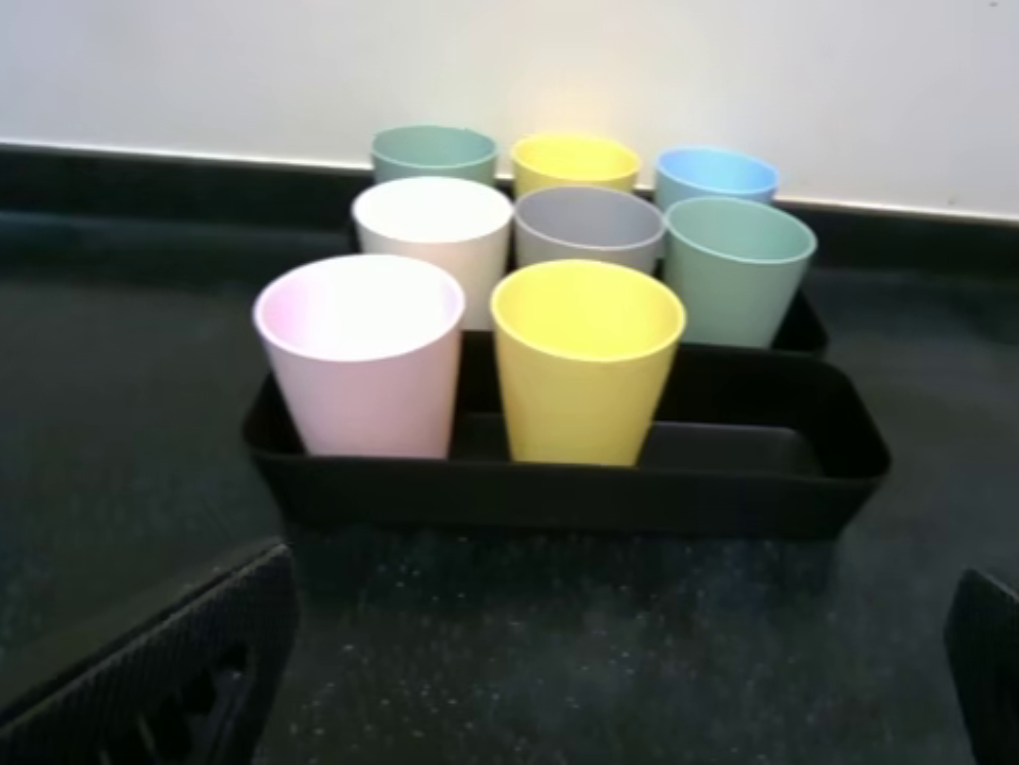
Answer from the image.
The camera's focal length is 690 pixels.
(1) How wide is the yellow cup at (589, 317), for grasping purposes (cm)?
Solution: approx. 6.5 cm
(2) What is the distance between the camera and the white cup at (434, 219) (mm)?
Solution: approx. 353 mm
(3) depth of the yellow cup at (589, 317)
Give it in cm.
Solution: approx. 30.8 cm
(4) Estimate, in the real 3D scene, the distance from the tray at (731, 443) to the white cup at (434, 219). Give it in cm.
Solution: approx. 19.0 cm
